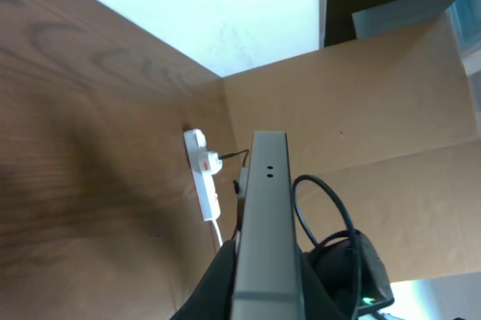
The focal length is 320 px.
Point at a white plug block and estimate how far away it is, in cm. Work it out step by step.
Location: (206, 164)
Endpoints: (197, 129), (219, 215)
Size in the image = sqrt((219 - 197)**2 + (215 - 129)**2) = 89 px
Actual size ~ 20.6 cm
Distance from the camera = focal length * actual size / size in the image = 320 * 20.6 / 89 = 74.1 cm
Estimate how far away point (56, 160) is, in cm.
34.7
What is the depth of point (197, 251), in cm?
63.7
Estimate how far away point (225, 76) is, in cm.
114.7
